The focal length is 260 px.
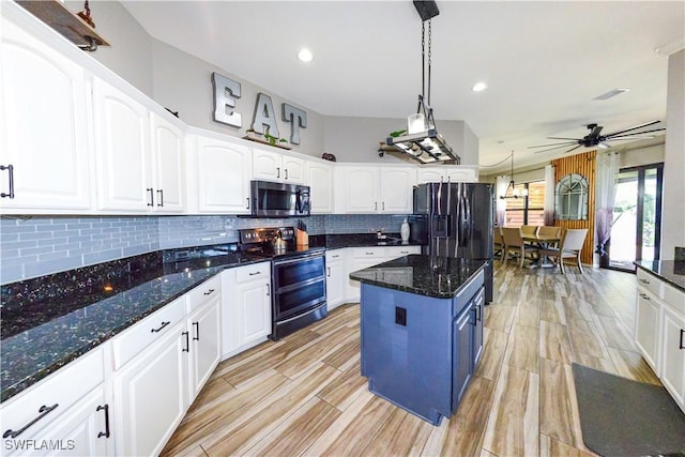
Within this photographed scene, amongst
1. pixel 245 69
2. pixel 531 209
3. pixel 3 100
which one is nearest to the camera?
pixel 3 100

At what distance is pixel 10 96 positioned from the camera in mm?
1018

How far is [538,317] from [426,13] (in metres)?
3.58

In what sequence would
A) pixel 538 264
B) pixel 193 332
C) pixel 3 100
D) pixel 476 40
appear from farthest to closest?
pixel 538 264
pixel 476 40
pixel 193 332
pixel 3 100

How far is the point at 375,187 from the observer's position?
4.03 metres

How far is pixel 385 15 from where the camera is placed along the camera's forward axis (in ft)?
6.81

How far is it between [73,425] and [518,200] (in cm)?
1022

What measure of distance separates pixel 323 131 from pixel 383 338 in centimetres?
335

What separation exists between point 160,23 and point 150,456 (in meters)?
3.01

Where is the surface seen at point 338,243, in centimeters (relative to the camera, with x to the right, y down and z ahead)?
(-6, 22, 395)

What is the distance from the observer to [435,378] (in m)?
1.64

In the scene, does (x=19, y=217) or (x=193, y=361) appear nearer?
(x=19, y=217)

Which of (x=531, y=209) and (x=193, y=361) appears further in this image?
(x=531, y=209)

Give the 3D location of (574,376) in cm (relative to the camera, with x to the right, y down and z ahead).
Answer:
(188, 120, 214)

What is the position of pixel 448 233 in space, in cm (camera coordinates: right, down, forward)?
(148, 7, 368)

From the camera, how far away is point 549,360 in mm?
2373

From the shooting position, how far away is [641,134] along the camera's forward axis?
14.4 ft

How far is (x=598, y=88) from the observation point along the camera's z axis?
3.28 metres

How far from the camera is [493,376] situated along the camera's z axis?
215 centimetres

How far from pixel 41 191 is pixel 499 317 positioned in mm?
4166

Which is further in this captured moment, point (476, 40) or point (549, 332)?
point (549, 332)

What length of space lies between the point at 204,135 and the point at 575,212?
8257 millimetres

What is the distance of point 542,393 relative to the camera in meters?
1.93
